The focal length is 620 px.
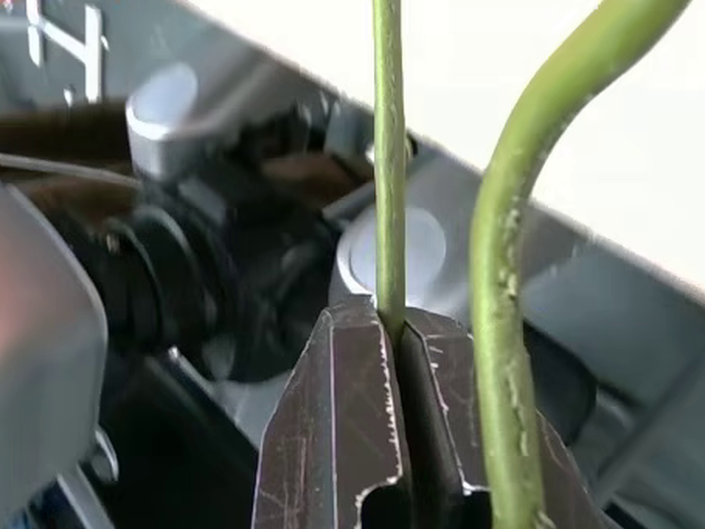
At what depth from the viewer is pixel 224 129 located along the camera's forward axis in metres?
0.412

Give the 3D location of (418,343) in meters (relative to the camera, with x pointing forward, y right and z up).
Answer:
(0.073, 0.008, -0.009)

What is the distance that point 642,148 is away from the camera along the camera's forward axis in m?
0.127

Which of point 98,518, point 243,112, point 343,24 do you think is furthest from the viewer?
point 243,112

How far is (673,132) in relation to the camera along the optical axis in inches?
4.81

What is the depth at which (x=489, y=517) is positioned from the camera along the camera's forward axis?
57 mm

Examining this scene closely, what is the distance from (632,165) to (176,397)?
29.5cm

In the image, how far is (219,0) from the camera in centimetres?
20.6

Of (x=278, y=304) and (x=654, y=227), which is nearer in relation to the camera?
(x=654, y=227)

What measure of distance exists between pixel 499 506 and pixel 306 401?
0.024 m

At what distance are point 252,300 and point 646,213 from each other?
0.220 metres

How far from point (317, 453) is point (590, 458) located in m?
0.671

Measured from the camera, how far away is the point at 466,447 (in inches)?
2.33

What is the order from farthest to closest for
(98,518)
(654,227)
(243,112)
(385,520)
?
1. (243,112)
2. (98,518)
3. (654,227)
4. (385,520)

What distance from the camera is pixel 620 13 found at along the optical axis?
51mm

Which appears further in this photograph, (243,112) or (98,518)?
(243,112)

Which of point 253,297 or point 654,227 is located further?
point 253,297

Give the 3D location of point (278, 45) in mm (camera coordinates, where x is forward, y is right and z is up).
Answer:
(192, -23, 68)

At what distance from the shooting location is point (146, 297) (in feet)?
0.974

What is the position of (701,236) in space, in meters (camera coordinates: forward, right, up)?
(0.123, 0.069, 0.006)

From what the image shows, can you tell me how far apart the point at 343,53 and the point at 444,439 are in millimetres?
139

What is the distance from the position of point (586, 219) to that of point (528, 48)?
0.040 metres

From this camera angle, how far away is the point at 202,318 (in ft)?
1.035
